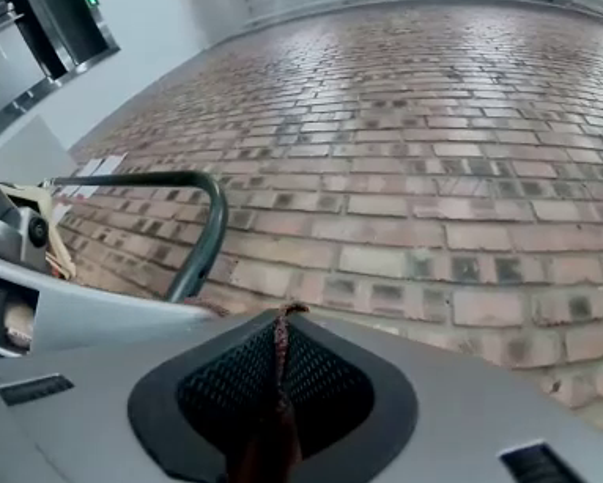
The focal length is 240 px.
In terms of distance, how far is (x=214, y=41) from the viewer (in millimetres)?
2764

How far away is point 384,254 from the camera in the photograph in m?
0.401

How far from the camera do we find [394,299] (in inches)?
14.11

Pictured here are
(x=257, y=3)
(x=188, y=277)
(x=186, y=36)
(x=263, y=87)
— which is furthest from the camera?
(x=257, y=3)

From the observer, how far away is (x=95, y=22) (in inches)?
47.91

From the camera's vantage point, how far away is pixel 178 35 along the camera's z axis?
2192mm

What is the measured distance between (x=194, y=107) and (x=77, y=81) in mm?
1807

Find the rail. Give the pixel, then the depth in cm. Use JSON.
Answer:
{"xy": [216, 210], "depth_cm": 23.9}

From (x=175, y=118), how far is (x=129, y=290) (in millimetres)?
974

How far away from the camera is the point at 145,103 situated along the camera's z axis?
151.0 centimetres

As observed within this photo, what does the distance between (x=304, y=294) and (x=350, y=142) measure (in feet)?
1.334

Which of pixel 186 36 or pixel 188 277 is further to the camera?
pixel 186 36

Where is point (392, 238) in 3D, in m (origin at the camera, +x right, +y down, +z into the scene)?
(0.161, -0.002, 0.411)

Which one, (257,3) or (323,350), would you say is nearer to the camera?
(323,350)

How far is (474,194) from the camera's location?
0.407m

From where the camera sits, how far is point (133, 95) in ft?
6.484

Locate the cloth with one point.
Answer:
[263, 463]

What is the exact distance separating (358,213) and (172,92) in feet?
6.074

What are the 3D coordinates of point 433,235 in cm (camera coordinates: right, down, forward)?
(23.1, -0.4, 39.3)
